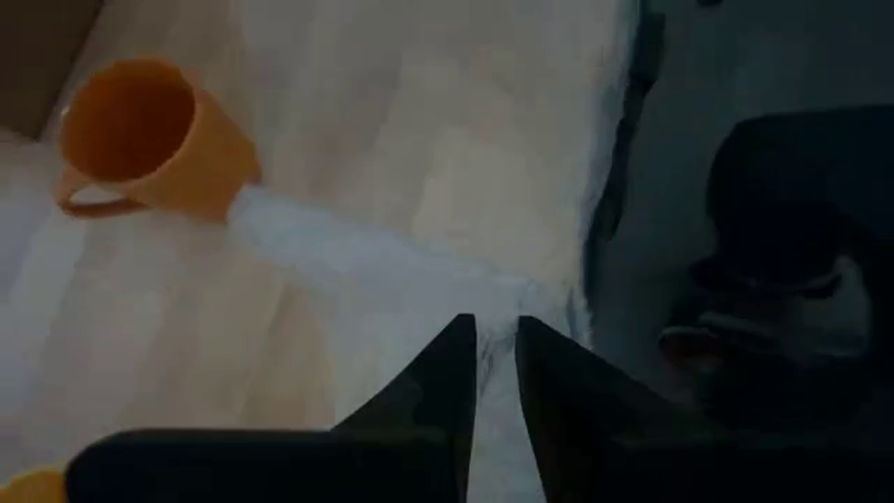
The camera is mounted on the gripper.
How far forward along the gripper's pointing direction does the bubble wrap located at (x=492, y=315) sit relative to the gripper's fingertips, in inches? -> It's 6.6 inches.
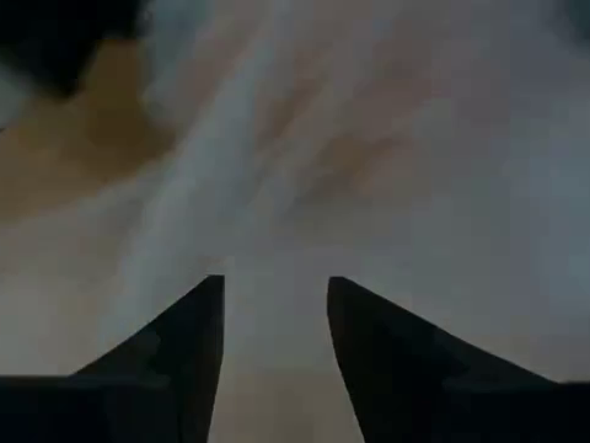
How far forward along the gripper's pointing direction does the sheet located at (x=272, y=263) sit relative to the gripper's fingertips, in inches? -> It's 3.0 inches.
